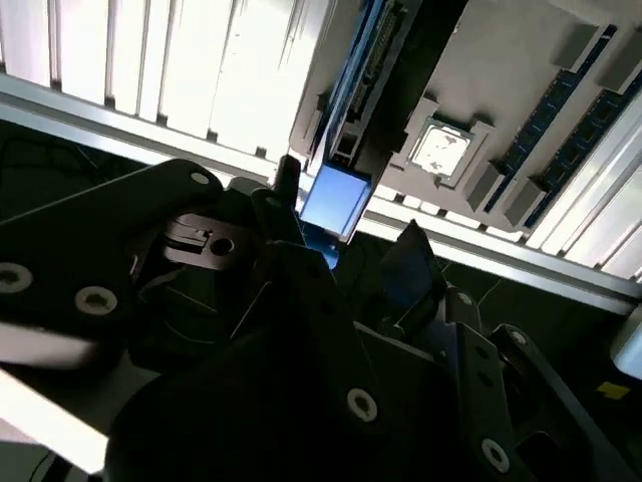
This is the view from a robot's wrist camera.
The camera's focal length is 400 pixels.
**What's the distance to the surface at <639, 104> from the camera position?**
approx. 11.2 inches

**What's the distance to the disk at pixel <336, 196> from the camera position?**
approx. 6.2 inches

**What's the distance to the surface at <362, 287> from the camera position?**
approx. 56.7 inches

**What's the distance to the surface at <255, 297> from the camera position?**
approx. 3.8 inches

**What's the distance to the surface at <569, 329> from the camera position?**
approx. 60.7 inches

